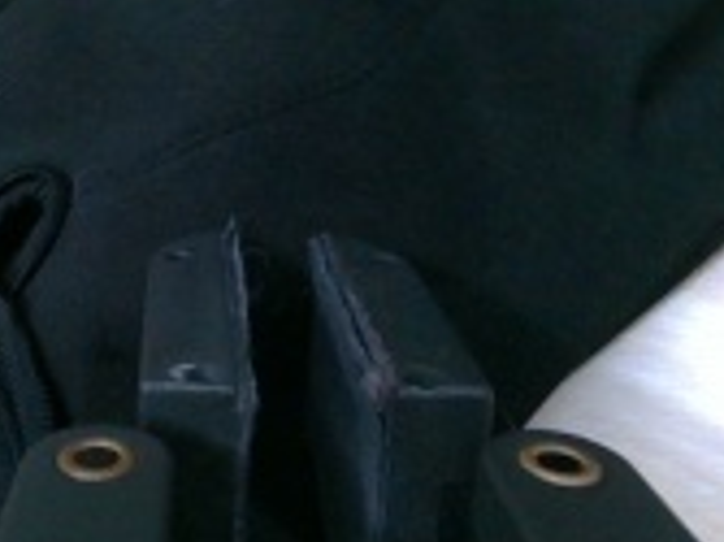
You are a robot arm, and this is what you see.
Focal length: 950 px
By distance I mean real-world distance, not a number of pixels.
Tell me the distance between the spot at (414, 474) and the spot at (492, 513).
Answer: 7 mm
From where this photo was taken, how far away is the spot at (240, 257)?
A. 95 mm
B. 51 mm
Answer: A
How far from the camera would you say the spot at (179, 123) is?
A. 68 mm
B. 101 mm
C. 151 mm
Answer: B
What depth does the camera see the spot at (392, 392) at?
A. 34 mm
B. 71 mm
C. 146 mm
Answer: B
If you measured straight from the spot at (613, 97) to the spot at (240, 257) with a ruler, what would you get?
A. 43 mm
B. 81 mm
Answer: A
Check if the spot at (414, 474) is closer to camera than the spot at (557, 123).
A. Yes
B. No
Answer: A
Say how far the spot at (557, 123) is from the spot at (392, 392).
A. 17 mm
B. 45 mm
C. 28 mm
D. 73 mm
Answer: B
